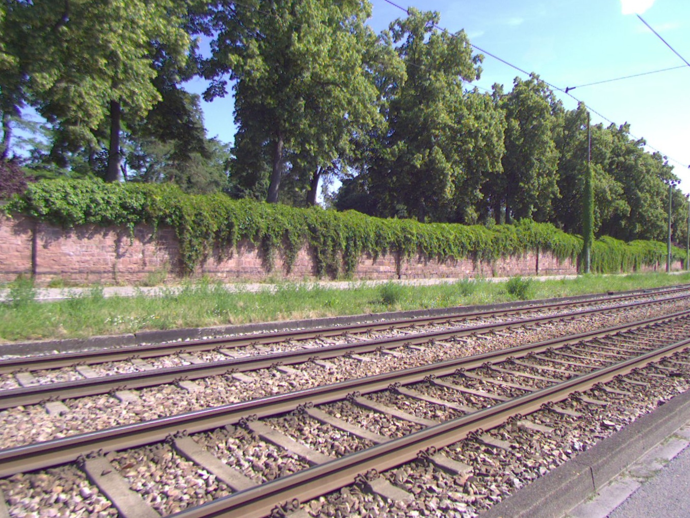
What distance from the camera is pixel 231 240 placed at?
17.3 m

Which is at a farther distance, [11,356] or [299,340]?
[299,340]

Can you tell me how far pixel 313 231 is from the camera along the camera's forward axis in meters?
19.7

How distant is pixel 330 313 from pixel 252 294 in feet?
6.82

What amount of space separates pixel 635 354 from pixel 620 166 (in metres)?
56.6

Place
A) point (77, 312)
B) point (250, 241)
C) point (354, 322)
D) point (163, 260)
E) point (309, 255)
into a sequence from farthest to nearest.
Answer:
point (309, 255)
point (250, 241)
point (163, 260)
point (354, 322)
point (77, 312)

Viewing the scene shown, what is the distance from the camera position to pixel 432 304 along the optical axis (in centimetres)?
1291

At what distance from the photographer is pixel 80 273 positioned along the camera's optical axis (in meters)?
14.2

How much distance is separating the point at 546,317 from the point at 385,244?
466 inches

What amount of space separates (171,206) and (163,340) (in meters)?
8.63

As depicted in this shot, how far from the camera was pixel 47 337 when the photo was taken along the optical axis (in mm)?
7049

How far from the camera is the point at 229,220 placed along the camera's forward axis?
17.2 m

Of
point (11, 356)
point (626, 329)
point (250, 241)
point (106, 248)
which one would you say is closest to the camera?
point (11, 356)

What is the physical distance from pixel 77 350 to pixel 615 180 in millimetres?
48185

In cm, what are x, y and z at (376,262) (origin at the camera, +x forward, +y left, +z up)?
(2301, -143, -13)

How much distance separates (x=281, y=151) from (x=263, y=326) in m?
13.1

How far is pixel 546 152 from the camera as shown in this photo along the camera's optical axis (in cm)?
3996

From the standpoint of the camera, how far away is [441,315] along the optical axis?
11537 millimetres

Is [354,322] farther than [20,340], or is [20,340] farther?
[354,322]

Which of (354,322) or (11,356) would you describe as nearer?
(11,356)

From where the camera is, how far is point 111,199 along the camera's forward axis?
14.4 meters

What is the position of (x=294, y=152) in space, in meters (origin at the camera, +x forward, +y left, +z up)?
(21.51, 2.18, 4.34)

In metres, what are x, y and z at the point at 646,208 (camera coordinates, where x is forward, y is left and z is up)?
(52.05, -31.08, 5.03)
